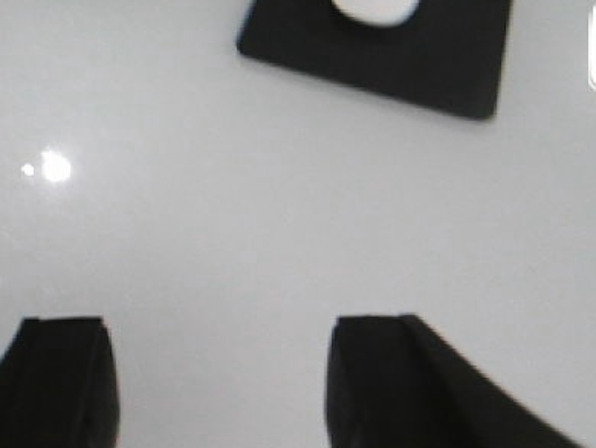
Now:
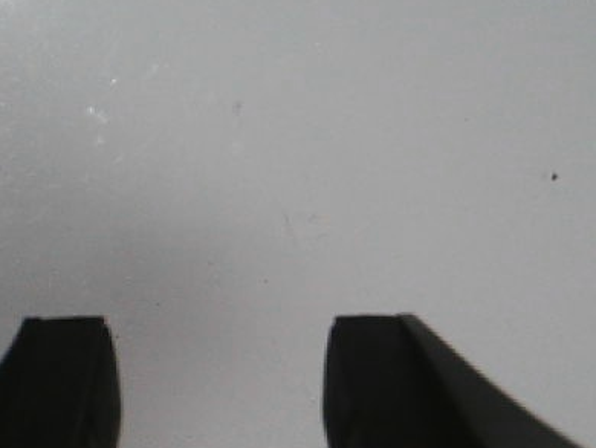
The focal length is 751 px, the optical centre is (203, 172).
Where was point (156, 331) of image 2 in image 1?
out of view
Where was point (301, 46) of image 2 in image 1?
out of view
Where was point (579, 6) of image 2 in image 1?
out of view
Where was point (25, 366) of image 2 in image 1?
on the gripper
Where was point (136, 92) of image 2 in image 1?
out of view
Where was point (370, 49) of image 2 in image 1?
out of view
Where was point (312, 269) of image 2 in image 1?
out of view
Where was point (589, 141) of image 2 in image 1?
out of view
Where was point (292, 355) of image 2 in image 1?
out of view
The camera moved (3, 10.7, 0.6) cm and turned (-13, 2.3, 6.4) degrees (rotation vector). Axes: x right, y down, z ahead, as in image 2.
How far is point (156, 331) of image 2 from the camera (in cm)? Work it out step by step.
Match in image 1: out of view, so can't triangulate
Depth ≈ 31.6 cm
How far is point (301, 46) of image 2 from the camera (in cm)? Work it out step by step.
Match in image 1: out of view, so can't triangulate
Depth ≈ 36.4 cm
